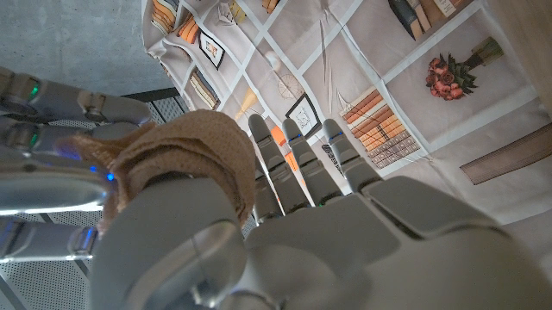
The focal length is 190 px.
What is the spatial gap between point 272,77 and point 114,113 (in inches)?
21.05

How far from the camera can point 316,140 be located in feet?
1.939

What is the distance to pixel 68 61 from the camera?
92.1 cm

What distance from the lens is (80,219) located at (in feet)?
3.283

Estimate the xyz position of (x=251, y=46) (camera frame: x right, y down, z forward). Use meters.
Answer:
(-0.061, -0.313, 0.583)

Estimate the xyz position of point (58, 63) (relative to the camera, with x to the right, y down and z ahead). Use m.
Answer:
(-0.992, -0.411, 0.896)

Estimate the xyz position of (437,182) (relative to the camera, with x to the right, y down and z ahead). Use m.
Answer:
(0.406, 0.053, 0.471)

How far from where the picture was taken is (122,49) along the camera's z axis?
1.055 m

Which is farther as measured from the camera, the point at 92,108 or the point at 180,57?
the point at 180,57

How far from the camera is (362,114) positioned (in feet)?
1.661

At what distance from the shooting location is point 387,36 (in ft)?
1.400

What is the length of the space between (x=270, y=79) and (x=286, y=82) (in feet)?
0.174

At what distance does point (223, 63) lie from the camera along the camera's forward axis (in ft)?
2.257

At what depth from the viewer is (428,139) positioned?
1.497ft

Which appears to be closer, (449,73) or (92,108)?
(92,108)

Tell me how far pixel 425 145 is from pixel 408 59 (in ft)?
0.621

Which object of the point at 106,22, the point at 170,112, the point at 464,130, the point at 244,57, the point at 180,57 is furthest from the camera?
the point at 170,112

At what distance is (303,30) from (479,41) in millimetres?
361

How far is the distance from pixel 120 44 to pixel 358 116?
1240 millimetres

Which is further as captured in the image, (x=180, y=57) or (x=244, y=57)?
(x=180, y=57)

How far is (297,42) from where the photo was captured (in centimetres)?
52.8

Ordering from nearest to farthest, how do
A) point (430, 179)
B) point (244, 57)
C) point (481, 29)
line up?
point (481, 29) < point (430, 179) < point (244, 57)

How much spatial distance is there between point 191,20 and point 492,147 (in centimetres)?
89.8
